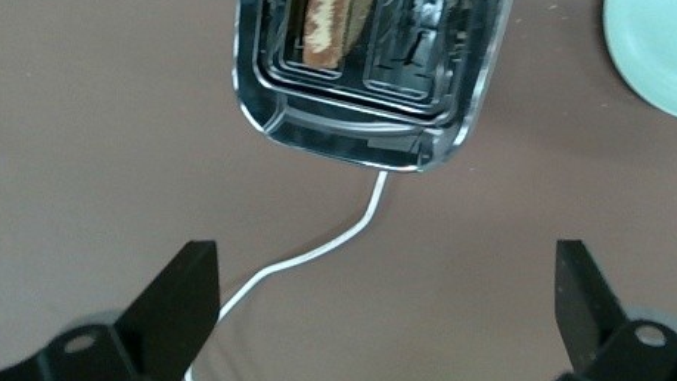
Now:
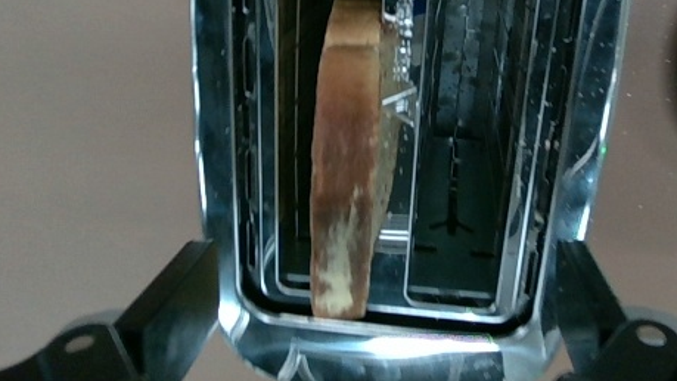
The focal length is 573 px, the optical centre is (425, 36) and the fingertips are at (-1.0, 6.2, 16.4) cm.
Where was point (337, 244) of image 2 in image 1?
out of view
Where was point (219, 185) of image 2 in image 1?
out of view
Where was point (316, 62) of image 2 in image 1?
out of view
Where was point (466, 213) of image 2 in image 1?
[419, 58]
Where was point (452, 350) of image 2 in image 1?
[390, 124]
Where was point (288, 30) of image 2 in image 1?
out of view
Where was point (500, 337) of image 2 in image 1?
[426, 121]
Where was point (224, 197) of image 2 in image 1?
out of view
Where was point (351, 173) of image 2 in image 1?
out of view
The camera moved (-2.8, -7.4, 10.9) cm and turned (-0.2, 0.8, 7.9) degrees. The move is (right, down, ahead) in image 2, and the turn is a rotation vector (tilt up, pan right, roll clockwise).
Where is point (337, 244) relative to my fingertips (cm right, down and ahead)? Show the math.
Match in image 1: out of view, so can't triangulate
Depth by eye ≈ 16.5 cm
Right of the camera = (x - centre x) * depth / focal length = (337 - 425) * 16.5 / 573 = -2.5 cm
Down from the camera = (y - centre y) * depth / focal length = (244 - 36) * 16.5 / 573 = 6.0 cm
From the fingertips = (right, down, depth) - fingertips = (-2.5, 6.0, 16.5) - (-1.0, 6.2, 16.4) = (-1.5, -0.2, 0.1) cm
Would closing now pinch that exact spot? yes
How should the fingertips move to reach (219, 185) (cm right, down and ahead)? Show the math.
Match in image 1: out of view, so can't triangulate
Depth by eye ≈ 21.4 cm
Right of the camera = (x - centre x) * depth / focal length = (219 - 425) * 21.4 / 573 = -7.7 cm
Down from the camera = (y - centre y) * depth / focal length = (185 - 36) * 21.4 / 573 = 5.6 cm
From the fingertips = (right, down, depth) - fingertips = (-7.7, 5.6, 21.4) - (-1.0, 6.2, 16.4) = (-6.7, -0.6, 5.0) cm
Would closing now pinch that exact spot? no
